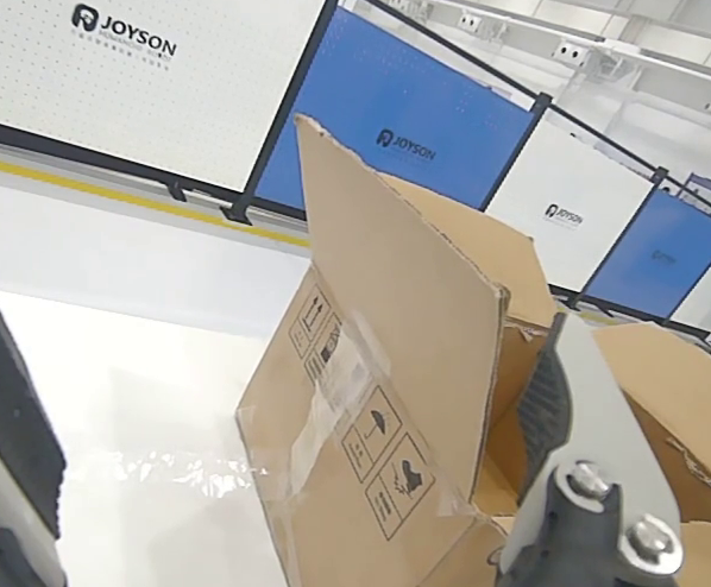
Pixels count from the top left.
camera to point x=256, y=117 distance pls
Report lengths in centimeters. Number only. 249
Point x=498, y=141: more than 500 cm from the lens or not? Return a boolean. False
Taking depth into account, what's the distance between point x=469, y=27 and point x=639, y=257 in centimeters? Number only. 459
